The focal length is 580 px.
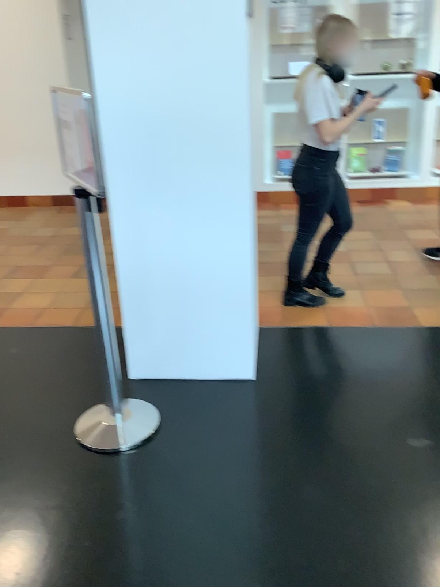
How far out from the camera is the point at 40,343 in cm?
324

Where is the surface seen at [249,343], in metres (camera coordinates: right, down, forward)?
(0.14, 0.24, 2.76)

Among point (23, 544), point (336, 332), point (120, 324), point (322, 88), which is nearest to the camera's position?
point (23, 544)

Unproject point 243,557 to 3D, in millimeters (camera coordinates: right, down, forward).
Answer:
(73, 824, 1839)

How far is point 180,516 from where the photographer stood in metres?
2.01

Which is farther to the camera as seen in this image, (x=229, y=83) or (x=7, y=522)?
(x=229, y=83)

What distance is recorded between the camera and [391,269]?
4.02 meters

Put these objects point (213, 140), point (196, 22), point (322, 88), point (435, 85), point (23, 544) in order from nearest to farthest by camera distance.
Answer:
point (23, 544), point (196, 22), point (213, 140), point (322, 88), point (435, 85)

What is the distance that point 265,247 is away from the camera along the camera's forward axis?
459cm

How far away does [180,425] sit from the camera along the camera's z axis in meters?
2.49

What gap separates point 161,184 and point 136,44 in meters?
0.55

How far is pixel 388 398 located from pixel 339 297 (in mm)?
1098

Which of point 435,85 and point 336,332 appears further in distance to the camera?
point 435,85

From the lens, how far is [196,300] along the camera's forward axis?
2645 mm

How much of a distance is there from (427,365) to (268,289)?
1.25 m

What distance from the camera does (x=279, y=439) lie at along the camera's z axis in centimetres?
238

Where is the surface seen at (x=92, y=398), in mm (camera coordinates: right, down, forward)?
(-589, 486, 2710)

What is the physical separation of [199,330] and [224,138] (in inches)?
34.8

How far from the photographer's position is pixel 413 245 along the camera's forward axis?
14.7ft

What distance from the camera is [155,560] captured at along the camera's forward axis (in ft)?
6.04

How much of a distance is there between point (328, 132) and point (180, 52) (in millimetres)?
1020

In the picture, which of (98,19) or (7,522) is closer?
(7,522)

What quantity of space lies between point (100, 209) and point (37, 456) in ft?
3.35
